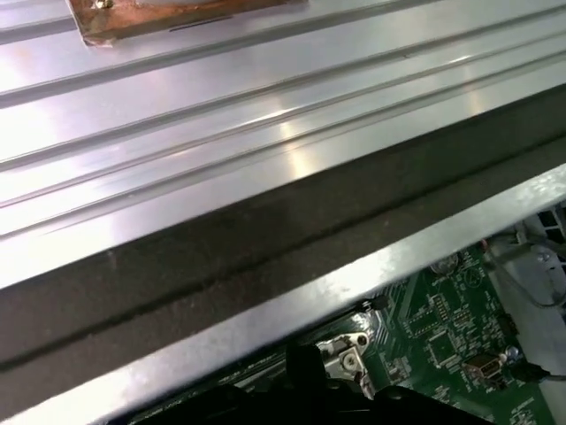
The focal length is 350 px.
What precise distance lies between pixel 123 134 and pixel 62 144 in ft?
0.115

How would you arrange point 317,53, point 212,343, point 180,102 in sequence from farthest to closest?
point 317,53 → point 180,102 → point 212,343

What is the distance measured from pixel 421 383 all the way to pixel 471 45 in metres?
0.251

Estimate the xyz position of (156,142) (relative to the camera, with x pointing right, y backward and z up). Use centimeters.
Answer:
(-7.8, -21.3, 4.5)

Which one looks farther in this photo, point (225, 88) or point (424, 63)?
point (424, 63)

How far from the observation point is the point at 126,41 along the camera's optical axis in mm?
222

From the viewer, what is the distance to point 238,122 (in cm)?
22.5

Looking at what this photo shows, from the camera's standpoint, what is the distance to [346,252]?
0.159ft

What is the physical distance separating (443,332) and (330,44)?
20.9 centimetres

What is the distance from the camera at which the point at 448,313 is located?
212 millimetres

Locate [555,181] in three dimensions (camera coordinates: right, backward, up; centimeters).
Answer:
(4.6, -5.9, 0.6)

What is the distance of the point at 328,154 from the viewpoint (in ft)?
0.751

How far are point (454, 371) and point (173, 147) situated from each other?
8.51 inches

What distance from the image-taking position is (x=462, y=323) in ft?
0.699

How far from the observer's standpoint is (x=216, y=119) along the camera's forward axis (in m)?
0.224

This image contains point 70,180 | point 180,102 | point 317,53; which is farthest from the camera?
point 317,53

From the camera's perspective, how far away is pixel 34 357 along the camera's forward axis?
39mm

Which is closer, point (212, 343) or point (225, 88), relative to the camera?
point (212, 343)

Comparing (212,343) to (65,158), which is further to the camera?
(65,158)

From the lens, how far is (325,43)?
252 mm

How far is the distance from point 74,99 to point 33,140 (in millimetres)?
34

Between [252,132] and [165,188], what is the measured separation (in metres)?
0.065

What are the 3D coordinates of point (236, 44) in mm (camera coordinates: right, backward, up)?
(-32, -238, 117)
